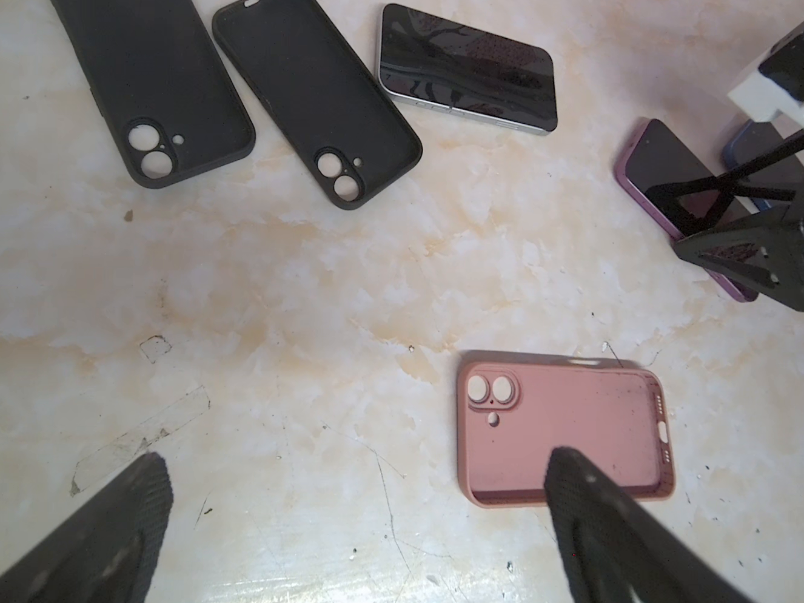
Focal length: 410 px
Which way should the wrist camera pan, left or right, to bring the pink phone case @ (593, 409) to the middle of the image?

Right

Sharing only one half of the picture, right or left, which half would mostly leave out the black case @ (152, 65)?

Right

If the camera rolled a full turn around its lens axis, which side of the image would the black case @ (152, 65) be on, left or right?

Left

